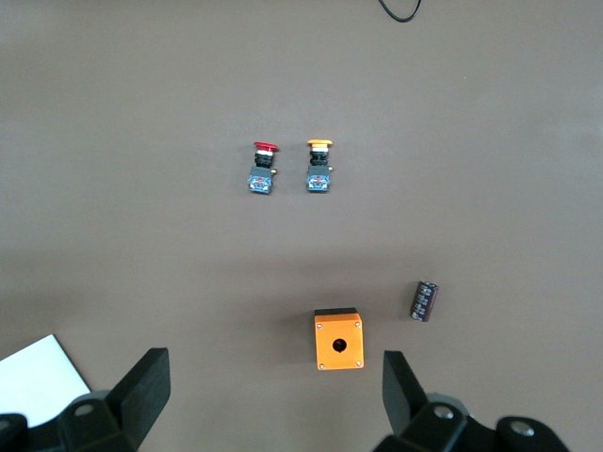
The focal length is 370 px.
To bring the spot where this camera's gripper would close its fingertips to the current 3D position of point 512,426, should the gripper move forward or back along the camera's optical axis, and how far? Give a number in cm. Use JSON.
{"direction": "back", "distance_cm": 6.6}

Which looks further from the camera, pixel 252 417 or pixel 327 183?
pixel 252 417

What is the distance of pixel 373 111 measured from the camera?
1.928ft

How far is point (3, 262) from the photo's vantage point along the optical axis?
2.024 feet

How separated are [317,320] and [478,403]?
0.338m

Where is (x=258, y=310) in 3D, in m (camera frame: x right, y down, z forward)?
(-0.077, 0.141, 0.623)

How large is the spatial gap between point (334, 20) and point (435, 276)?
449 mm

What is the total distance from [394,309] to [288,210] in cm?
24.6

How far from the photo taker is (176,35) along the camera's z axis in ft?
1.894

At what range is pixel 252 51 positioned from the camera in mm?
579

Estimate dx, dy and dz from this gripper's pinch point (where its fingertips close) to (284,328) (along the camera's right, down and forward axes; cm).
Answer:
(-2.3, 11.3, 46.2)

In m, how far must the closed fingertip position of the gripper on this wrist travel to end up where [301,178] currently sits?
0.458

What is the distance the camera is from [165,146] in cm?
59.6

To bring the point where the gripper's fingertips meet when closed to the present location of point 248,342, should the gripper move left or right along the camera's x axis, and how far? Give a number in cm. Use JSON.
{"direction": "left", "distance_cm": 8.5}

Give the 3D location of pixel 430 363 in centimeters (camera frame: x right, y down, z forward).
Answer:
(21.9, 23.8, 63.1)

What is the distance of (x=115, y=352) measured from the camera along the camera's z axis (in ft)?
2.075

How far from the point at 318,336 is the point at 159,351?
1.470ft

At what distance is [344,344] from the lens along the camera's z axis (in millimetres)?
575

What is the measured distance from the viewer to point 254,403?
25.21 inches

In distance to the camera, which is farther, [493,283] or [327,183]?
[493,283]

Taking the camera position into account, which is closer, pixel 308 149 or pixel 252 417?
pixel 308 149

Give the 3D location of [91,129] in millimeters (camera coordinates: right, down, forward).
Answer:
(-348, -161, 593)

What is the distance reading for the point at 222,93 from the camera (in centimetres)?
58.6

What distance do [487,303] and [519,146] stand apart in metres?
0.268

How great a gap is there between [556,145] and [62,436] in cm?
71.3
